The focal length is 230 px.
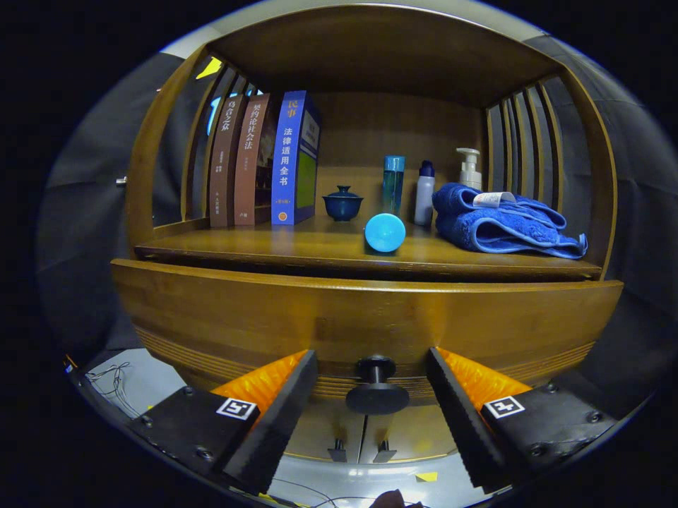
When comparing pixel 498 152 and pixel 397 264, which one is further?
pixel 498 152

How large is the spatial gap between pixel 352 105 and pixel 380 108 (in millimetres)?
63

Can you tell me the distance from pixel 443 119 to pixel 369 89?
0.630ft

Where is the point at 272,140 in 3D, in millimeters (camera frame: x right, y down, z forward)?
(-120, -221, 338)

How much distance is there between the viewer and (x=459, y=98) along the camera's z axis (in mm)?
363

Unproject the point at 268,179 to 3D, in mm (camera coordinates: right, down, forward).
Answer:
(-122, -143, 359)

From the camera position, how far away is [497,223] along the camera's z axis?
6.71 inches

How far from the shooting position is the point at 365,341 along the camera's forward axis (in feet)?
0.421

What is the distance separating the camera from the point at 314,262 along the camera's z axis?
0.156 meters

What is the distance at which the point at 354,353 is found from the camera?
0.131 meters

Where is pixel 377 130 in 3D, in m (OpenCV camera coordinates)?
(0.073, -0.311, 0.435)

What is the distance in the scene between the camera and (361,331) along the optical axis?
0.127m

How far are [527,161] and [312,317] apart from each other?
42.7cm

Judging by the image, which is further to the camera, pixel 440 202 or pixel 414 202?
pixel 414 202

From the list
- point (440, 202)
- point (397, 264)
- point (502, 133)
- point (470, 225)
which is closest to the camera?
point (397, 264)

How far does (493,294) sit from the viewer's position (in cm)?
11.2

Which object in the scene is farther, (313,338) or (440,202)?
(440,202)

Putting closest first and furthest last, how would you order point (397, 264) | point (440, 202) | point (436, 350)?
point (436, 350), point (397, 264), point (440, 202)

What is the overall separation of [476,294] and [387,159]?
32.3 cm

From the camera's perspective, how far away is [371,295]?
120mm

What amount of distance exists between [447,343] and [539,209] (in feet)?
0.731

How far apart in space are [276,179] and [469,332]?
0.326 m

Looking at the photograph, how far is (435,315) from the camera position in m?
0.119
